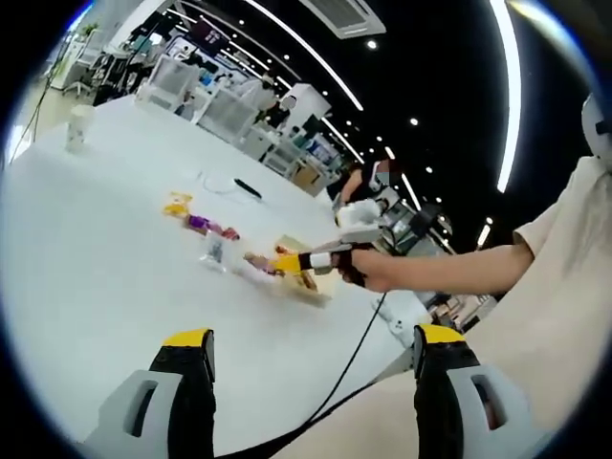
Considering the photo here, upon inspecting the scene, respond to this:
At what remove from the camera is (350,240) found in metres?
0.330

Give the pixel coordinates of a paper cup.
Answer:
(76, 127)

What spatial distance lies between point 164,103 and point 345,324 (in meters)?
2.163

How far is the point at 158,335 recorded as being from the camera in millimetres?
168

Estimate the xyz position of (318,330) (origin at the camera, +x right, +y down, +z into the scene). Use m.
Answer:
(0.018, 0.207, 0.405)

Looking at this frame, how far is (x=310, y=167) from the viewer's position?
4.667 metres

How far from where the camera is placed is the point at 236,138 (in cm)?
159.8

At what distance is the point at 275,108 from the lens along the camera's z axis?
11.575ft

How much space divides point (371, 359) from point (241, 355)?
36.5 centimetres

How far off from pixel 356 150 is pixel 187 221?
18.583 ft

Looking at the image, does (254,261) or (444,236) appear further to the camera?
(444,236)

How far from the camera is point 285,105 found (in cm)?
365.2

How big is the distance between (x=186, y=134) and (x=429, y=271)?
0.940 m

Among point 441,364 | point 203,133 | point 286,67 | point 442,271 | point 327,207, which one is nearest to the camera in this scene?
point 441,364

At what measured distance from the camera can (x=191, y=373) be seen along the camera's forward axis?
0.057 m

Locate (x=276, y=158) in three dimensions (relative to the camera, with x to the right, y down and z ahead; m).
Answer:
(-0.540, -1.216, 3.051)

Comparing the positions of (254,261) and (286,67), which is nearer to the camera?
(254,261)

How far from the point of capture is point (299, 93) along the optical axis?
15.253ft

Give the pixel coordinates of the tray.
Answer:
(311, 283)
